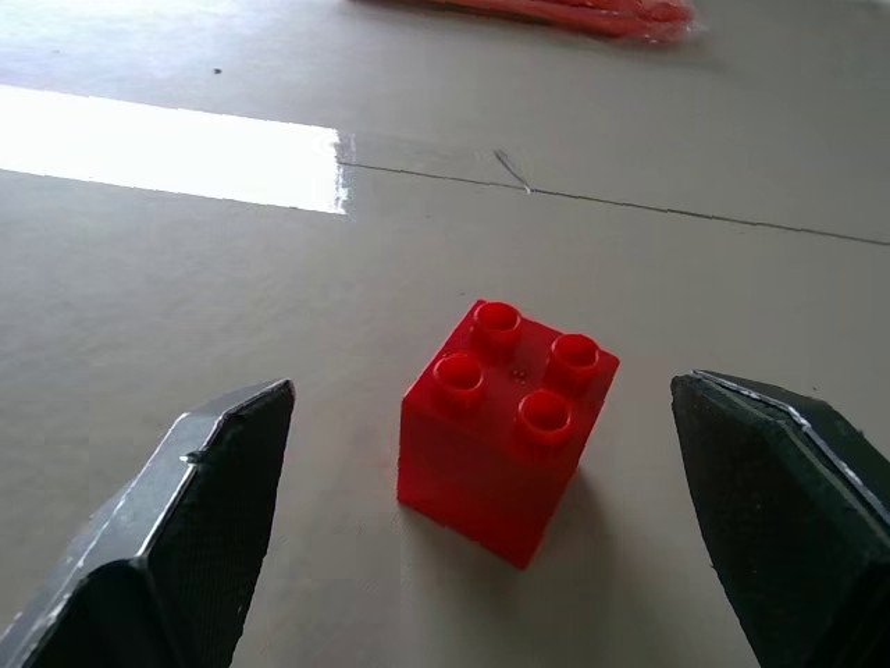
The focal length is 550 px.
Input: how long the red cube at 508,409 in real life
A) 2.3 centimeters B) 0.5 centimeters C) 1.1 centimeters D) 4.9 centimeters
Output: D
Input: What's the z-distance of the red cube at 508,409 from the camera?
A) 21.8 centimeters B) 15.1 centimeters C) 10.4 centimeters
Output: C
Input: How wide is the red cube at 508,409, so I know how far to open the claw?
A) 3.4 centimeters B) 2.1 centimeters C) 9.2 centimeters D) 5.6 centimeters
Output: A
